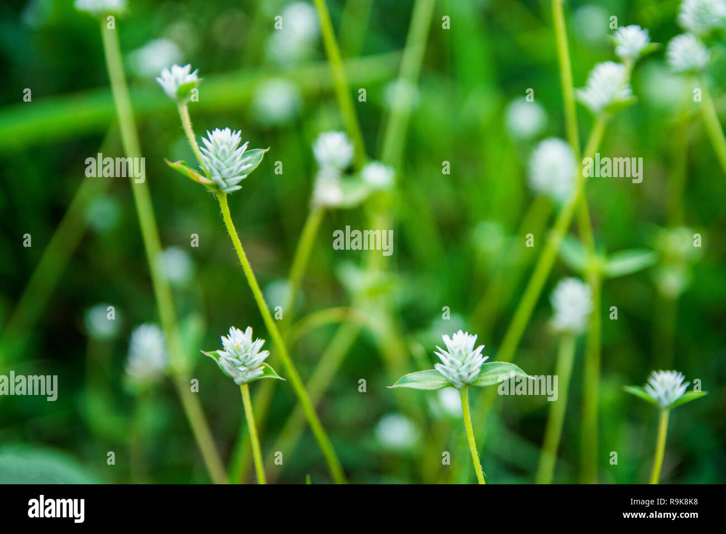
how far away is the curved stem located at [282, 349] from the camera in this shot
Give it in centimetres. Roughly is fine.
23 cm

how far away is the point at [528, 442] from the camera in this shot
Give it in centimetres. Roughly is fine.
33 cm

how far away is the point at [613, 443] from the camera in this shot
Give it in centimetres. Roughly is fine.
31 cm

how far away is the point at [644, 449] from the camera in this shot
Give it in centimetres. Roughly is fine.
32 cm

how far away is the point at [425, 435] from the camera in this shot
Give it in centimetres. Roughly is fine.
33 cm

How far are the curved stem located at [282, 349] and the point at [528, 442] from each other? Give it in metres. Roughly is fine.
0.14 m

